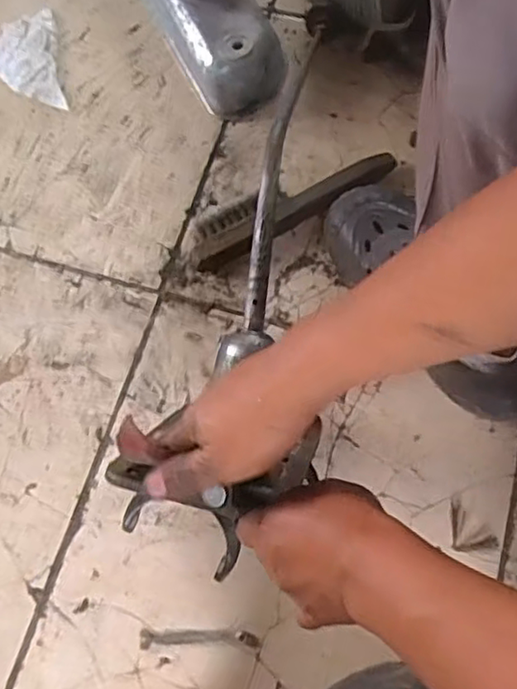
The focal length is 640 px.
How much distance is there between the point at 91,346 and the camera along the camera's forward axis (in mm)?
697

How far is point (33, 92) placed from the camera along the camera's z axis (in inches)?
30.45

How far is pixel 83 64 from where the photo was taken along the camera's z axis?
2.588ft

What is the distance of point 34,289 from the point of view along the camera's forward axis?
724mm

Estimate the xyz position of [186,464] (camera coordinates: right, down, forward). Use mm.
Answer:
(-42, 70, 397)

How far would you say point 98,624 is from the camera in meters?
0.633

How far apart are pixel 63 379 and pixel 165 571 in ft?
0.720

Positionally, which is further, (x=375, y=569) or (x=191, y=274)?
(x=191, y=274)

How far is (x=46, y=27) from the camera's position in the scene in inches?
31.81

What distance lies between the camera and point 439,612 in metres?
0.294

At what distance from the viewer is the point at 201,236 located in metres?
0.689

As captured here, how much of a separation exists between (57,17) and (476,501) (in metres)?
0.773

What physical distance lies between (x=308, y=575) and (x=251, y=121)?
537mm

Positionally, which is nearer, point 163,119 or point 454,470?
point 454,470

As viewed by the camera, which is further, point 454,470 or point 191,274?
point 191,274

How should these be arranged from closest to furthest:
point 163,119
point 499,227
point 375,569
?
point 499,227 → point 375,569 → point 163,119

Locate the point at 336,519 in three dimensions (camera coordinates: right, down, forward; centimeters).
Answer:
(4.4, 9.6, 36.4)

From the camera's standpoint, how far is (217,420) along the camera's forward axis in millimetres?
378

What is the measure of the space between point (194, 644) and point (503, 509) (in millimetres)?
311

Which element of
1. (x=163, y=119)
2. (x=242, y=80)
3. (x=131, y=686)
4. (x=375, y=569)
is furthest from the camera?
(x=163, y=119)

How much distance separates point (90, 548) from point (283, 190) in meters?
0.417

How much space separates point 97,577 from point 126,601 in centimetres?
3.7

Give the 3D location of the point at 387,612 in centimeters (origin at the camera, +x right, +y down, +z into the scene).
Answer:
(6.2, 12.6, 31.5)
